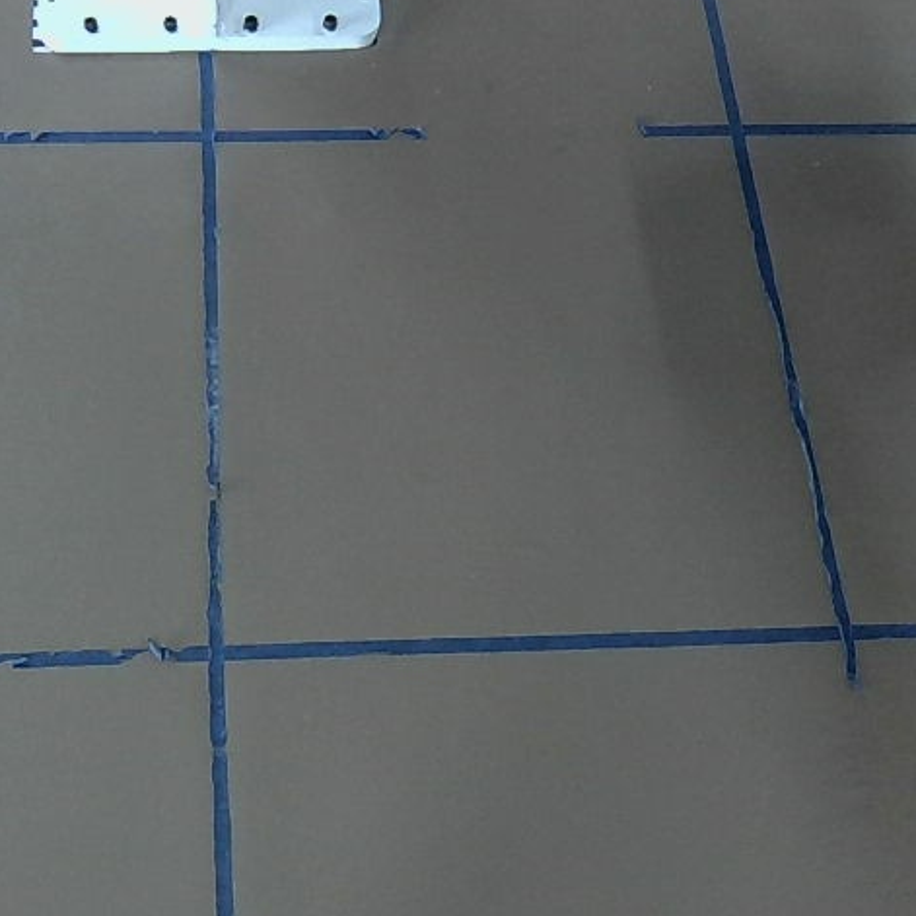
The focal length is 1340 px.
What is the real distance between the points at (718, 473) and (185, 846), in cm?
42.7
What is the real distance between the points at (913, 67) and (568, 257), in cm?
34.6
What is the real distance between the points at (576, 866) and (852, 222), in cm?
52.6
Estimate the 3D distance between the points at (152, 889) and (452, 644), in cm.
23.5
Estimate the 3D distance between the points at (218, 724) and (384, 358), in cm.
27.8
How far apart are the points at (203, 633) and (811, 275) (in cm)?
51.2
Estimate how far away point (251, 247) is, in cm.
96.1
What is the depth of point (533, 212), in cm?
98.0
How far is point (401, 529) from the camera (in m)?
0.876
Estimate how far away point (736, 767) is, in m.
0.818
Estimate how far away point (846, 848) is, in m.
0.807
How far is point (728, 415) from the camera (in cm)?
92.3
